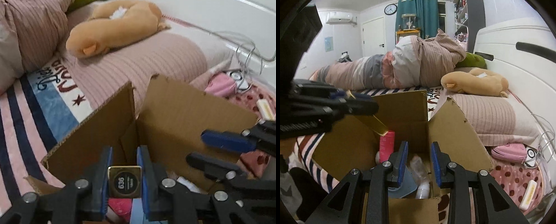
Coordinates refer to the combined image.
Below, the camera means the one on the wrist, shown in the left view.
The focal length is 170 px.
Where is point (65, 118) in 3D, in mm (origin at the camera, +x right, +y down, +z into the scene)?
(-178, 17, 398)

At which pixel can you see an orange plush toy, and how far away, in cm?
(114, 25), 42.8 cm

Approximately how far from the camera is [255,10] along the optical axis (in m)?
0.36

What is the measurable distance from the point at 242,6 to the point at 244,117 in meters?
0.44

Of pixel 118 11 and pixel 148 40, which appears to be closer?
pixel 148 40

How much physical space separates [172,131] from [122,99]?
0.08 m

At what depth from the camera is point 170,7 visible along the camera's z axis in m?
0.59

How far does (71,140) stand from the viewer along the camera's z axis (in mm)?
154

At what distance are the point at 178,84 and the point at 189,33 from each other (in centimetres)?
31.7

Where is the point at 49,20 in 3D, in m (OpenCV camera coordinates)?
(-0.279, -0.295, 0.447)

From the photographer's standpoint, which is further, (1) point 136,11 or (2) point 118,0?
(2) point 118,0

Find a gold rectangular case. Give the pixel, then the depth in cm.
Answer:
[124, 182], 9.2 cm

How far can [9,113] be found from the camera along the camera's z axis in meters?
0.41

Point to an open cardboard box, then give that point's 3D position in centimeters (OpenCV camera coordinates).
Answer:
(167,109), at (3.9, -0.3, 22.1)

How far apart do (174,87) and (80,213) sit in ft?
0.60

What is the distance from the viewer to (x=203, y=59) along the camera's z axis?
39.9cm

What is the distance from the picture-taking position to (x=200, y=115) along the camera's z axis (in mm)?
201

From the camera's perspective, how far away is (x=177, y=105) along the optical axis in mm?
214

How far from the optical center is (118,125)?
21.2 cm

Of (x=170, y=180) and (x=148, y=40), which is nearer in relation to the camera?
(x=170, y=180)
